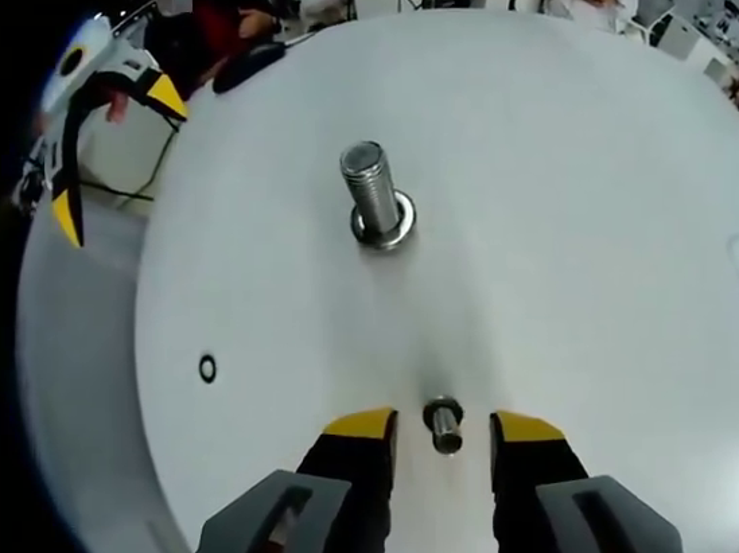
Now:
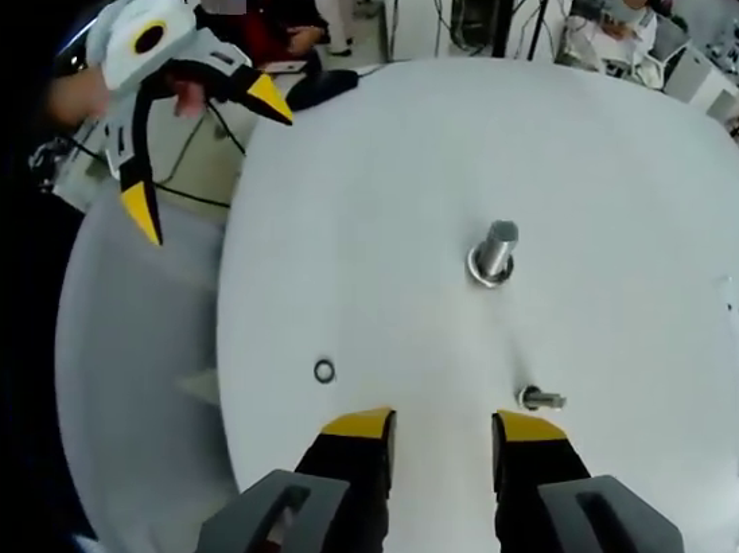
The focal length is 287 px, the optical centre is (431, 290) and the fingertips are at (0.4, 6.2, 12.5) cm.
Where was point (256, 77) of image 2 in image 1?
[156, 78]
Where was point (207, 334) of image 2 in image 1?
[130, 333]
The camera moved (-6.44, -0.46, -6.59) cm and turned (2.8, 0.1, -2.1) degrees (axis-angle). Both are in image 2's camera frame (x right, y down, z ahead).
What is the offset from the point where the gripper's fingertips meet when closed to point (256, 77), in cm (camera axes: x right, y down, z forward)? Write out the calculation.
Match in image 1: (156, 78)
Lens distortion: too large to triangulate
Depth by eye ≈ 13.6 cm
Right of the camera ≈ -12.9 cm
Down from the camera ≈ -15.7 cm
Offset = (right, down, depth) - fingertips = (-12.9, -15.7, 13.6) - (0.4, 6.2, 12.5) = (-13.3, -21.9, 1.1) cm
Would closing now pinch that exact spot? no
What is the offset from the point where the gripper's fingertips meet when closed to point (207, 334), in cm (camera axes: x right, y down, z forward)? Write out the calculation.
Match in image 1: (130, 333)
Lens distortion: too large to triangulate
Depth by eye ≈ 21.8 cm
Right of the camera ≈ -22.1 cm
Down from the camera ≈ 4.4 cm
Offset = (right, down, depth) - fingertips = (-22.1, 4.4, 21.8) - (0.4, 6.2, 12.5) = (-22.5, -1.8, 9.3) cm
Would closing now pinch that exact spot? no
